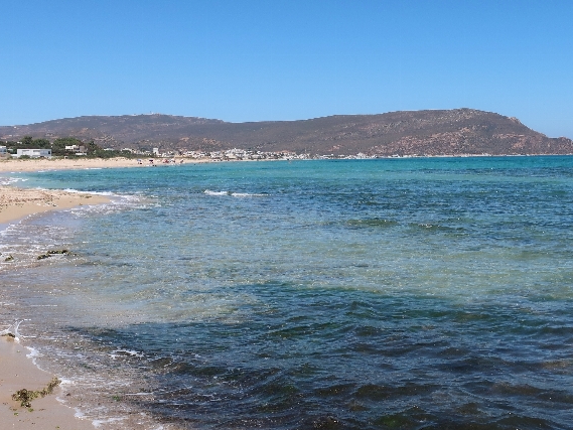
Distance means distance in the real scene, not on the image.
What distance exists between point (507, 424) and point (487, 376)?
1.18 m

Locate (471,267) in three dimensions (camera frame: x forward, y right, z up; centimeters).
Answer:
(1280, 403, -113)

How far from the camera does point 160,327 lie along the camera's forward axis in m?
8.58

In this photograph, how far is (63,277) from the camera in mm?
12101

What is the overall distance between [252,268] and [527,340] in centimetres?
664

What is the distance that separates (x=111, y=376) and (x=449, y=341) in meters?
4.19

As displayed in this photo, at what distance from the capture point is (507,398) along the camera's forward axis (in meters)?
5.89

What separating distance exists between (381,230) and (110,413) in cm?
1469

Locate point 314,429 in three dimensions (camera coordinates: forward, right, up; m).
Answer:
(5.37, 0.26, -1.91)

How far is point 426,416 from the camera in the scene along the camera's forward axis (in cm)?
554

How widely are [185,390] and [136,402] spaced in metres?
0.54

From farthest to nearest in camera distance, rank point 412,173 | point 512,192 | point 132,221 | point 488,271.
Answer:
point 412,173 > point 512,192 > point 132,221 > point 488,271

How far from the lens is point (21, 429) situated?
5.26m

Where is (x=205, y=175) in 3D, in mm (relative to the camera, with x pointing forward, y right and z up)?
(70650, -9598, 4729)

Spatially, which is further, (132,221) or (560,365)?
(132,221)

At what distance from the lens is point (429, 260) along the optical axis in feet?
44.9

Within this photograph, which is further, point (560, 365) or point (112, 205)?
point (112, 205)

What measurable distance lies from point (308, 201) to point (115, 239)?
15.9m

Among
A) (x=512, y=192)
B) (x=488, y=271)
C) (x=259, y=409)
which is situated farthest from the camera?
(x=512, y=192)

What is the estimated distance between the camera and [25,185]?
145ft

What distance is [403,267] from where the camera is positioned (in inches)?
508

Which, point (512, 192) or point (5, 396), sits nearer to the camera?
point (5, 396)

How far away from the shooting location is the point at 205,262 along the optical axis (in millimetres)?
13897
